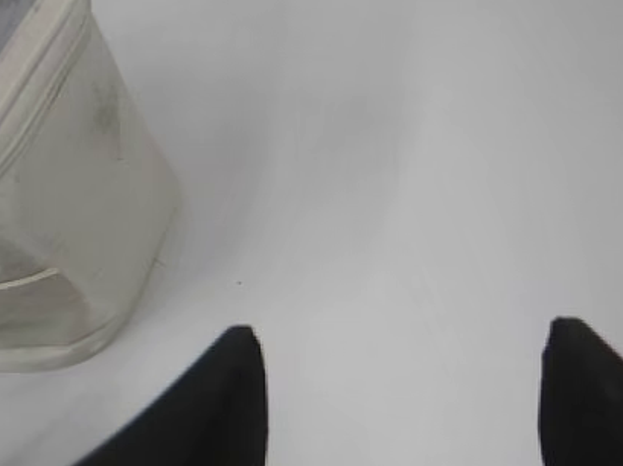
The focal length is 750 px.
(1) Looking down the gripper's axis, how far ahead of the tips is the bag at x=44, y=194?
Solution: 7.1 inches
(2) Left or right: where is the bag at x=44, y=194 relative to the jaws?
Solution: left
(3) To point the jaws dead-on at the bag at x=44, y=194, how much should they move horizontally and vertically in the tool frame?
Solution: left: 5.5 inches / down: 1.5 inches
